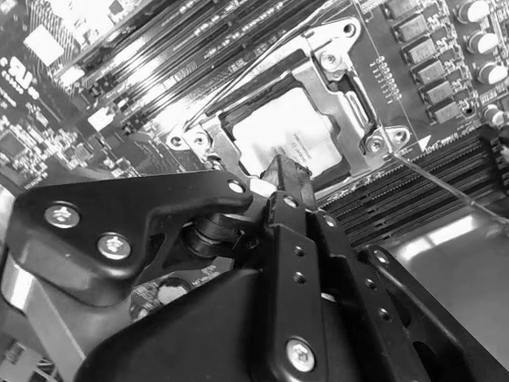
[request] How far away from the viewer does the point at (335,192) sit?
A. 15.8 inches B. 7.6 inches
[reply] B
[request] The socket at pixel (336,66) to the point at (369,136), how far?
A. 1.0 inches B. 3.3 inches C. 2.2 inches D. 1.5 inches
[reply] D
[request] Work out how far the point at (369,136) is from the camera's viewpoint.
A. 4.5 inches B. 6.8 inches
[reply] B
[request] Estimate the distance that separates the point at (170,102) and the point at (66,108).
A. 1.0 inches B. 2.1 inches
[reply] B
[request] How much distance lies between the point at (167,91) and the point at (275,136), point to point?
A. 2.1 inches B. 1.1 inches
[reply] A
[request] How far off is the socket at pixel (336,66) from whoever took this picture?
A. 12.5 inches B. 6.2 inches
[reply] B
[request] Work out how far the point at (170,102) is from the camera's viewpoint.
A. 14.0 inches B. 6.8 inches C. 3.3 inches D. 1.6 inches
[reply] B
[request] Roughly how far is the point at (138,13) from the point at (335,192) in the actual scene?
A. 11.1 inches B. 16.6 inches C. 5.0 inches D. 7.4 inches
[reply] C
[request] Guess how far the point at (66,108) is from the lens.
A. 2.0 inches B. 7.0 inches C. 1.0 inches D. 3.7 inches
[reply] B
